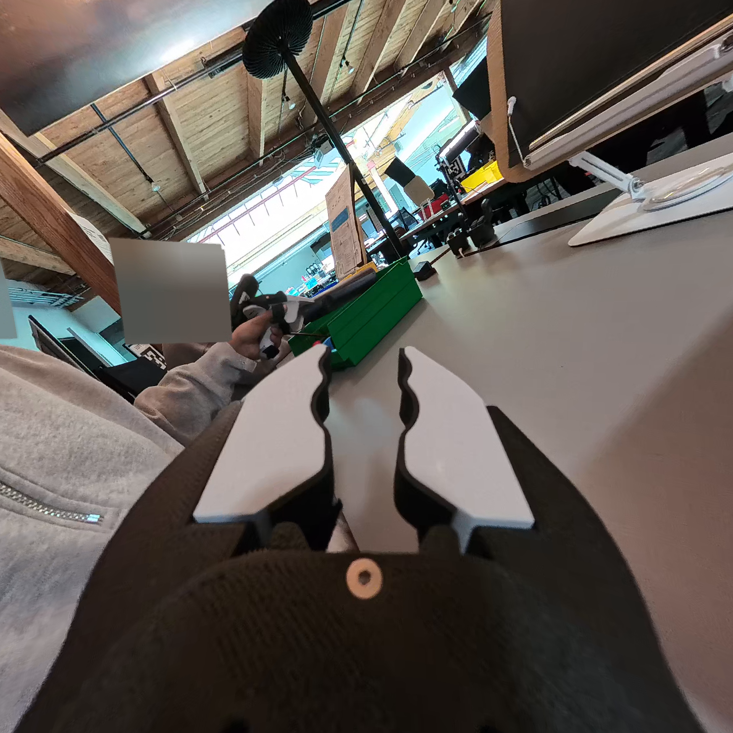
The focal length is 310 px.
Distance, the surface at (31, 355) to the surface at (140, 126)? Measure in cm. 497.0 centimetres
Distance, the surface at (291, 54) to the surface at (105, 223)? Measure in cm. 500.2 centimetres
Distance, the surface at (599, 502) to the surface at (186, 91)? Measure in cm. 525.5 centimetres
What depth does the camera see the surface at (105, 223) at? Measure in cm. 481.2 centimetres
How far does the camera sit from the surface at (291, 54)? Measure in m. 1.533 metres
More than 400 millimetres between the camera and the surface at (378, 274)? Yes
